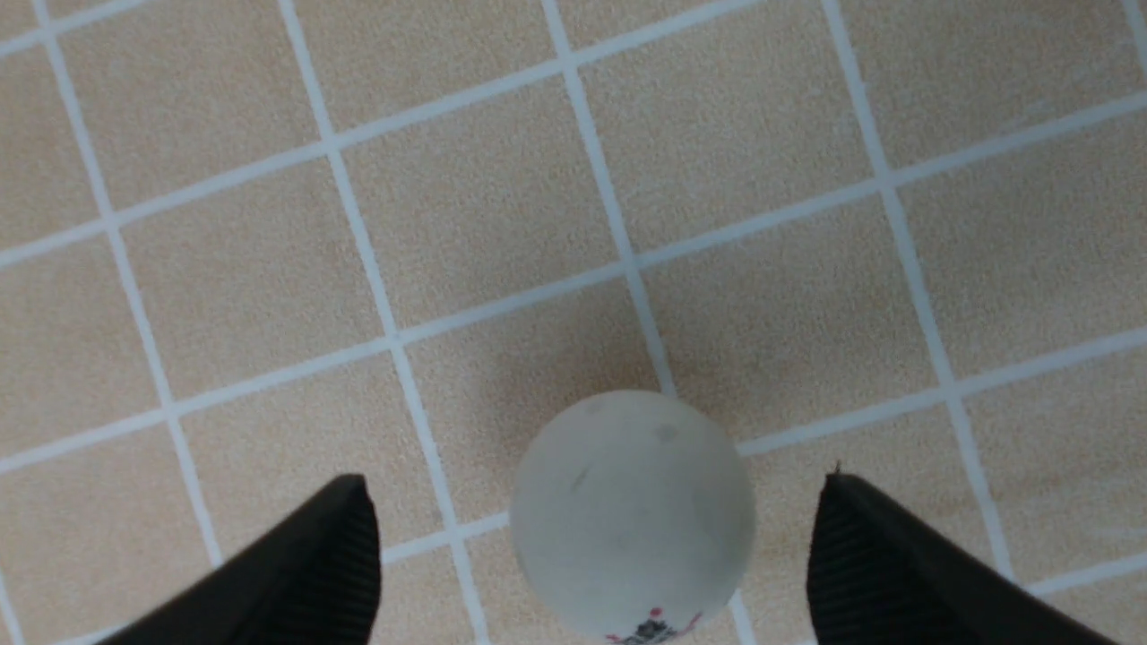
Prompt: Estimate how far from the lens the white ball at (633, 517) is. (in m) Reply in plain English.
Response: The depth at the white ball at (633, 517) is 0.116 meters.

